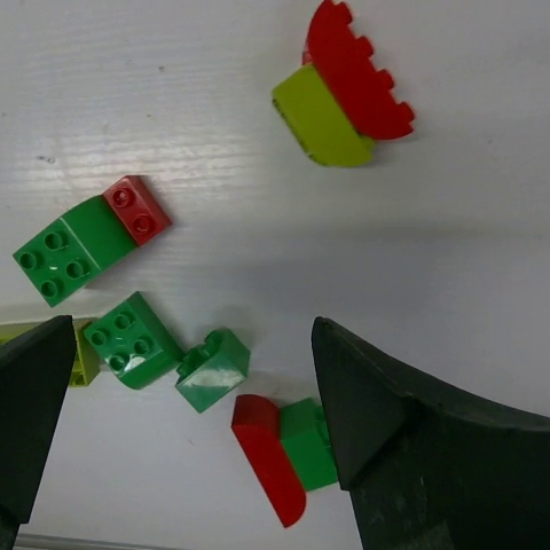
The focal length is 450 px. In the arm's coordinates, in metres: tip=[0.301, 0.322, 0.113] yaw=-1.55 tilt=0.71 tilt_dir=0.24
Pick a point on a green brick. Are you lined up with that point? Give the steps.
Green brick: pixel (132, 340)
Going straight down, the gripper lands at: (231, 277)
Gap right in the picture ~ -0.048 m
Gap up in the picture ~ -0.031 m
Picture right, in the arm's axes = (cos(yaw), sin(yaw)) = (cos(-1.55), sin(-1.55)) = (0.021, -1.000)
Picture up, in the arm's axes = (-sin(yaw), cos(yaw)) = (1.000, 0.021)
Move = gap right * picture right + gap up * picture up = -0.048 * (0.021, -1.000) + (-0.031) * (1.000, 0.021) = (-0.032, 0.047) m
New position = tip + move = (0.301, 0.322) + (-0.032, 0.047) = (0.269, 0.369) m
Length of the move = sqrt((-0.032)**2 + 0.047**2) = 0.057 m
Lined up (within 0.02 m)? 0.057 >= 0.02, so no
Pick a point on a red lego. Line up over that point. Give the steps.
Red lego: pixel (128, 197)
Going straight down, the gripper lands at: (231, 277)
Gap right in the picture ~ -0.045 m
Gap up in the picture ~ 0.042 m
Picture right, in the arm's axes = (cos(yaw), sin(yaw)) = (cos(-1.55), sin(-1.55)) = (0.021, -1.000)
Picture up, in the arm's axes = (-sin(yaw), cos(yaw)) = (1.000, 0.021)
Move = gap right * picture right + gap up * picture up = -0.045 * (0.021, -1.000) + 0.042 * (1.000, 0.021) = (0.041, 0.046) m
New position = tip + move = (0.301, 0.322) + (0.041, 0.046) = (0.342, 0.368) m
Length of the move = sqrt(0.041**2 + 0.046**2) = 0.062 m
Lined up before moving (within 0.02 m)? 0.062 >= 0.02, so no
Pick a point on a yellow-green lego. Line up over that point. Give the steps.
Yellow-green lego: pixel (305, 102)
Going straight down, the gripper lands at: (231, 277)
Gap right in the picture ~ 0.035 m
Gap up in the picture ~ 0.081 m
Picture right, in the arm's axes = (cos(yaw), sin(yaw)) = (cos(-1.55), sin(-1.55)) = (0.021, -1.000)
Picture up, in the arm's axes = (-sin(yaw), cos(yaw)) = (1.000, 0.021)
Move = gap right * picture right + gap up * picture up = 0.035 * (0.021, -1.000) + 0.081 * (1.000, 0.021) = (0.082, -0.033) m
New position = tip + move = (0.301, 0.322) + (0.082, -0.033) = (0.383, 0.289) m
Length of the move = sqrt(0.082**2 + (-0.033)**2) = 0.088 m
Lined up before moving (within 0.02 m)? 0.088 >= 0.02, so no
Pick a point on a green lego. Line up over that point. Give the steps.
Green lego: pixel (213, 369)
Going straight down, the gripper lands at: (231, 277)
Gap right in the picture ~ -0.004 m
Gap up in the picture ~ -0.040 m
Picture right, in the arm's axes = (cos(yaw), sin(yaw)) = (cos(-1.55), sin(-1.55)) = (0.021, -1.000)
Picture up, in the arm's axes = (-sin(yaw), cos(yaw)) = (1.000, 0.021)
Move = gap right * picture right + gap up * picture up = -0.004 * (0.021, -1.000) + (-0.040) * (1.000, 0.021) = (-0.040, 0.003) m
New position = tip + move = (0.301, 0.322) + (-0.040, 0.003) = (0.261, 0.325) m
Length of the move = sqrt((-0.040)**2 + 0.003**2) = 0.040 m
Lined up before moving (within 0.02 m)? 0.040 >= 0.02, so no
